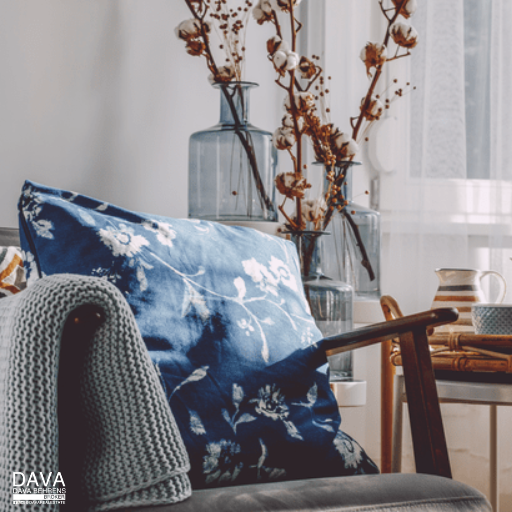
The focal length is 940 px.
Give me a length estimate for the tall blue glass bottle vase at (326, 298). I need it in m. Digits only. 0.30
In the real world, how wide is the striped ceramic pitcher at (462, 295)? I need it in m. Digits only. 0.16
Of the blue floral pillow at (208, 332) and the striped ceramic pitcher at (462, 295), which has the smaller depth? blue floral pillow
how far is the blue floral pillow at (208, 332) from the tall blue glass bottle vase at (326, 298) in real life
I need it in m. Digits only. 0.46
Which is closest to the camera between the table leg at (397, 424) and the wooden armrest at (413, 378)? wooden armrest
